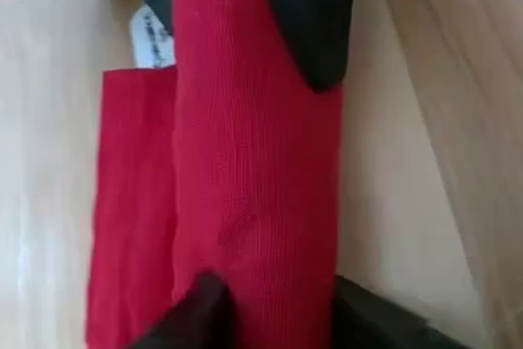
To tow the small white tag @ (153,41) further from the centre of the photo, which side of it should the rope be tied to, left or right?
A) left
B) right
A)
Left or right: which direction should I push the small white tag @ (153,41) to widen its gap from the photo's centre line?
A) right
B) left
B)
